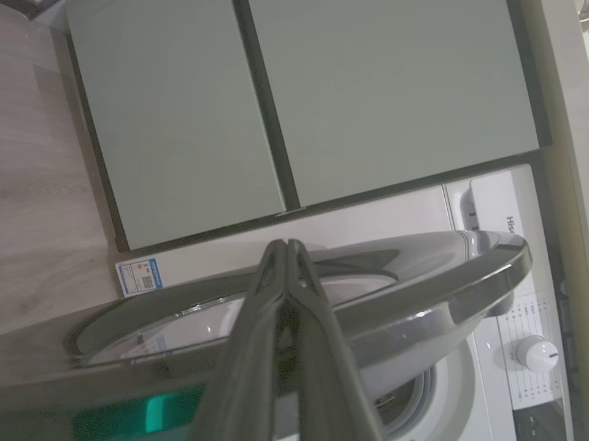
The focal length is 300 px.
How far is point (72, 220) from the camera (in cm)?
66.7
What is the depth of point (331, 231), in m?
0.505
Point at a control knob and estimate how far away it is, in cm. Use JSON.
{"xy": [535, 353], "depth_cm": 45.6}
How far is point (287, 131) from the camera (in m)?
0.515
